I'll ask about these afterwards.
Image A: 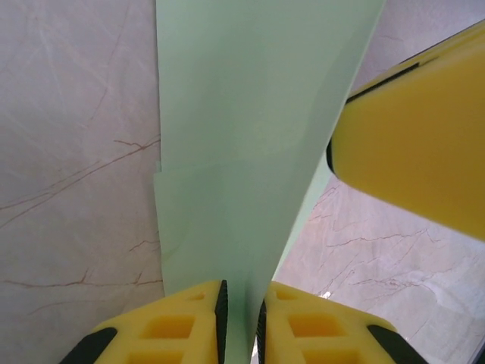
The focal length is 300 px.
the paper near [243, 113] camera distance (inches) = 4.0
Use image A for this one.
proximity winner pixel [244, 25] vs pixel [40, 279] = pixel [40, 279]
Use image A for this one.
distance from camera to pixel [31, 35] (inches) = 2.7
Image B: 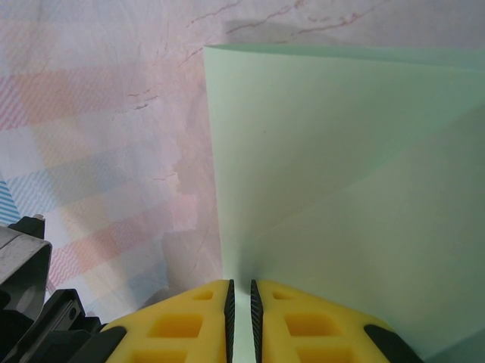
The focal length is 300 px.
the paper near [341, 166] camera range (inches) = 2.3
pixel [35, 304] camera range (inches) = 4.8
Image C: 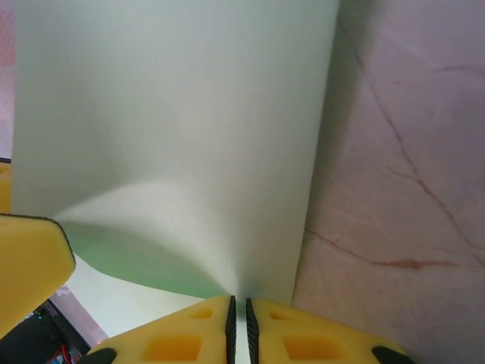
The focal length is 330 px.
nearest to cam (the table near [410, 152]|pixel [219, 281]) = table near [410, 152]
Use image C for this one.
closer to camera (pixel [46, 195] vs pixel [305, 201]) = pixel [305, 201]
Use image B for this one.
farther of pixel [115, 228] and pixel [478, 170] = pixel [115, 228]
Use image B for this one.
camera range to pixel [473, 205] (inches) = 1.8
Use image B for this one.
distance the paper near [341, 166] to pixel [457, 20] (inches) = 1.1
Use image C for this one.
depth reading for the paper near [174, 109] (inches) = 2.9
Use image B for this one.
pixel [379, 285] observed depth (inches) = 2.5
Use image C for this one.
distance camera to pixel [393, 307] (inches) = 2.4
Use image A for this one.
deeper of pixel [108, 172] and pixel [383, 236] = pixel [383, 236]
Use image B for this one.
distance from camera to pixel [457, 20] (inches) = 1.6
